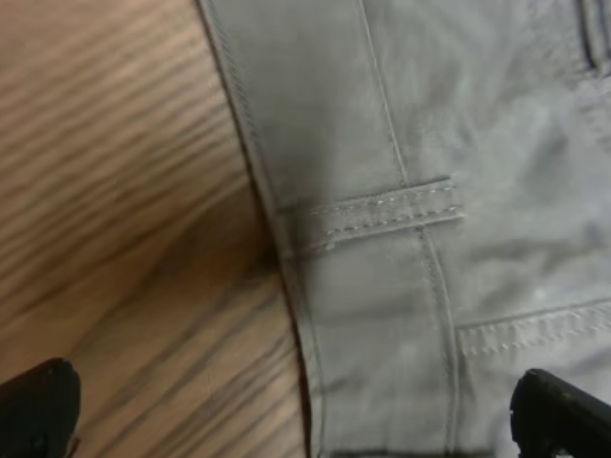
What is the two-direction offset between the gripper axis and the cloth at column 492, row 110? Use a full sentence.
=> The sideways and vertical offset from the gripper's axis to the cloth at column 492, row 110 is 5.6 cm to the right and 4.4 cm up.
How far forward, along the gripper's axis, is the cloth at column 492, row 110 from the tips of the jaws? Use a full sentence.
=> The fingertips would draw even with the cloth at column 492, row 110 after a forward move of 6.0 cm.
